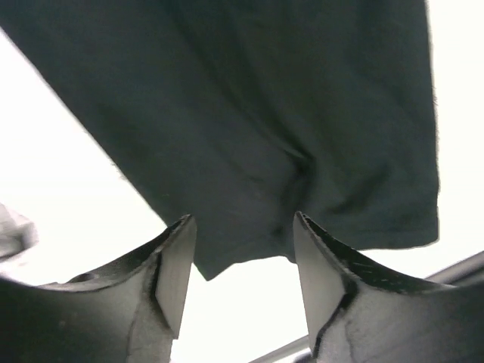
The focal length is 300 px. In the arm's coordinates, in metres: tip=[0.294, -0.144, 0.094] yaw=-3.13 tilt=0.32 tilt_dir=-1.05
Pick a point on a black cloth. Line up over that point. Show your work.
Black cloth: pixel (249, 113)
Where the gripper would land: (261, 146)
Offset right in the picture: about -0.009 m
Offset up in the picture: about 0.024 m
Picture right, in the arm's axes = (cos(yaw), sin(yaw)) = (cos(-3.13), sin(-3.13)) = (-1.000, -0.012)
Picture up, in the arm's axes = (-sin(yaw), cos(yaw)) = (0.012, -1.000)
Move = offset right * picture right + offset up * picture up = -0.009 * (-1.000, -0.012) + 0.024 * (0.012, -1.000) = (0.009, -0.024) m
Goal = tip + move = (0.294, -0.144) + (0.009, -0.024) = (0.303, -0.168) m
Distance to move = sqrt(0.009^2 + (-0.024)^2) = 0.026 m
Lined up to begin with (within 0.02 m)? 0.026 >= 0.02, so no
